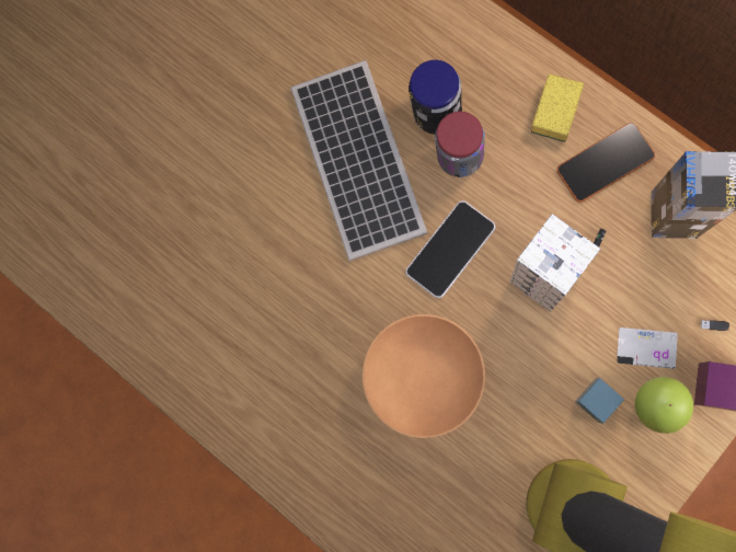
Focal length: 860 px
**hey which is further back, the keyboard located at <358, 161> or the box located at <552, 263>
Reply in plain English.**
Of the pair the keyboard located at <358, 161> and the box located at <552, 263>, the one farther out is the keyboard.

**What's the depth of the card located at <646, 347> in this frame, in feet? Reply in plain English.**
The card located at <646, 347> lies at roughly 4.2 feet from the camera.

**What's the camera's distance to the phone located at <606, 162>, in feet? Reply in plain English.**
Looking through the camera, the phone located at <606, 162> is about 4.3 feet away.

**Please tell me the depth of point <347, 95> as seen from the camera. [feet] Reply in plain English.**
Along the camera's viewing axis, point <347, 95> is 4.5 feet out.

